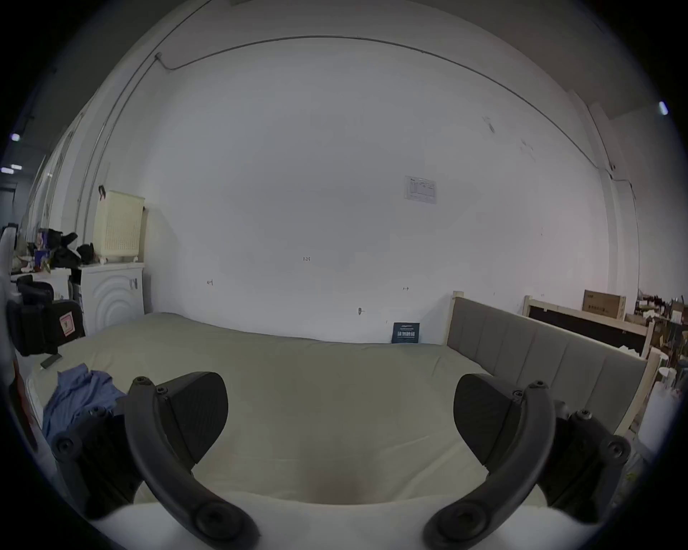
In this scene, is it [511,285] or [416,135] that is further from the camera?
[511,285]

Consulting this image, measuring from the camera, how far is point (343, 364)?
0.867 metres

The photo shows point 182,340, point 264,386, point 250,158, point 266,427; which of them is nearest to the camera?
point 266,427

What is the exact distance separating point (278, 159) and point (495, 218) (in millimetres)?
1550

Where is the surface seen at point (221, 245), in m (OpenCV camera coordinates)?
(-0.770, -0.192, 1.129)

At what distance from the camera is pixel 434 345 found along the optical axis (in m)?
1.129

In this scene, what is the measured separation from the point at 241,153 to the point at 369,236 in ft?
3.376

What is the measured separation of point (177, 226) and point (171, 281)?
39.9 centimetres

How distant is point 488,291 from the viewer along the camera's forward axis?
122.2 centimetres

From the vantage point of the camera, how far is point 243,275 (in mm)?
1145

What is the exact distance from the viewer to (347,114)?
1.103m

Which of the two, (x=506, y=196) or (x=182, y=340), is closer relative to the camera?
(x=182, y=340)

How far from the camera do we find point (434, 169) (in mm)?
1149

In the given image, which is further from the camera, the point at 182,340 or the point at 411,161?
the point at 411,161

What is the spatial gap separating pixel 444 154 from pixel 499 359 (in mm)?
1292

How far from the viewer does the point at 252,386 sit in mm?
595

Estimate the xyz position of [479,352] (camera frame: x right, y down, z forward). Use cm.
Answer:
(65.0, 36.9, 79.0)

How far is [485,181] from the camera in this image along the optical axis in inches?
45.76

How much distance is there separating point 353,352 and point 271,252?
0.730 meters

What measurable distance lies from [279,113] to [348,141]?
1.826 feet

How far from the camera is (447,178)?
3.793ft

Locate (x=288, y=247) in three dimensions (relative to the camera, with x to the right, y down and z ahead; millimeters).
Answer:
(-323, -161, 1150)

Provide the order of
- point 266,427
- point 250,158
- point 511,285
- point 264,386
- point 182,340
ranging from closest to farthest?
point 266,427
point 264,386
point 182,340
point 250,158
point 511,285
